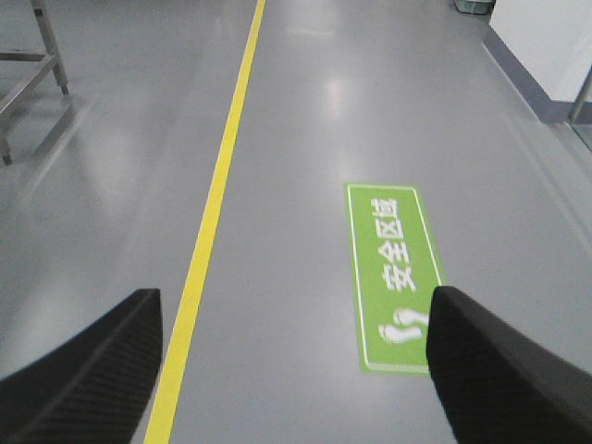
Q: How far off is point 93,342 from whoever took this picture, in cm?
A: 8.7
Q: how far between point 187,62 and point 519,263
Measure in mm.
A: 1946
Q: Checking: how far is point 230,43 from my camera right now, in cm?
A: 276.7
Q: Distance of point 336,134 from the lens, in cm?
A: 205.6
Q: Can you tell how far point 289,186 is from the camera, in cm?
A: 176.2
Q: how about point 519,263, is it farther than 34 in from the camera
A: yes
